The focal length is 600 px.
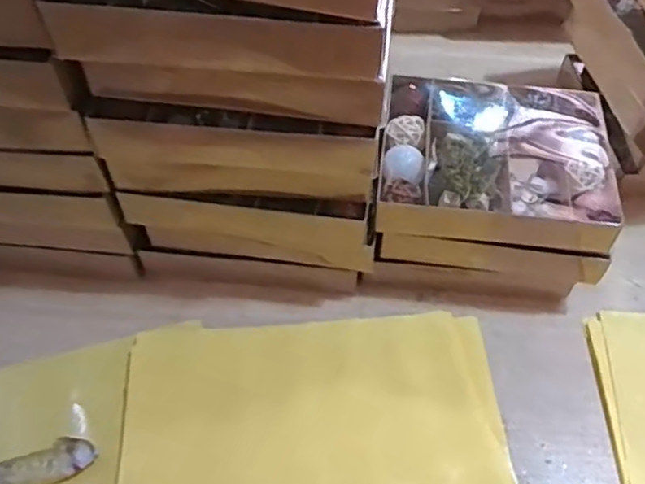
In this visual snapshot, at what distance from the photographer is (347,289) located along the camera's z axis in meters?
0.58

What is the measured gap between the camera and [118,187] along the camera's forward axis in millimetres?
499

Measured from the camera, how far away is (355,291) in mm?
581

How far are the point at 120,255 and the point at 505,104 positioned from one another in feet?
1.27

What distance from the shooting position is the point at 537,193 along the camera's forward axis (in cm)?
51.4

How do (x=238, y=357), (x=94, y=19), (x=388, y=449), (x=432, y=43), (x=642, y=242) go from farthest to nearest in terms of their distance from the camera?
1. (x=432, y=43)
2. (x=642, y=242)
3. (x=238, y=357)
4. (x=388, y=449)
5. (x=94, y=19)

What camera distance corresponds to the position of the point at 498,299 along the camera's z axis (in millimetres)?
575

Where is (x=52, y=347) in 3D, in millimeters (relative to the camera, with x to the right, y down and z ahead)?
(-249, 98, 592)

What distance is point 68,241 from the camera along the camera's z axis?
56.7cm

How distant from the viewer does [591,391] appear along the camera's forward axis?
0.52 metres

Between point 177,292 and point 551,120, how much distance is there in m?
0.39

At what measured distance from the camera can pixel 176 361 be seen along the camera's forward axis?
55.0 centimetres

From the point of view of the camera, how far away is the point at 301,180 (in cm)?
48.9

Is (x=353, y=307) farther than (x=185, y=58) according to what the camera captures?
Yes

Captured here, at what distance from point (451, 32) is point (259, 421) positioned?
588mm

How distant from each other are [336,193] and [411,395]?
180 millimetres

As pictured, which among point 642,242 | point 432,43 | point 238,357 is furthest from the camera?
point 432,43

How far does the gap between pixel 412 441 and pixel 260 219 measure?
0.762 feet

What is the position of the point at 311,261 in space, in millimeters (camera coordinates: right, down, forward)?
(-9, 19, 582)

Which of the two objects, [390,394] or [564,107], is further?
[564,107]

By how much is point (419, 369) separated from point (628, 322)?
21.6cm

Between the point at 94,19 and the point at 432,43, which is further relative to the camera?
the point at 432,43

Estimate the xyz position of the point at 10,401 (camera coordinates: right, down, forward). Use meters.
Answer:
(-0.254, 0.131, 0.527)
